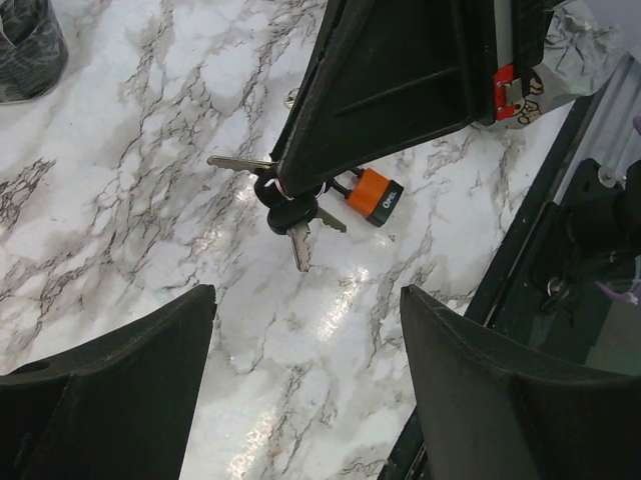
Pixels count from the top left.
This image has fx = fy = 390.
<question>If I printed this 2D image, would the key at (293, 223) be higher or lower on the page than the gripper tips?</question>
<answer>higher</answer>
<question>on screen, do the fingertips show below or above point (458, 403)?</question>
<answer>above</answer>
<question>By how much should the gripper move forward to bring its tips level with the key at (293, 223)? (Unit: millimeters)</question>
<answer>25 millimeters</answer>
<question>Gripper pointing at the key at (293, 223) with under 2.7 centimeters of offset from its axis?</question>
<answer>yep</answer>
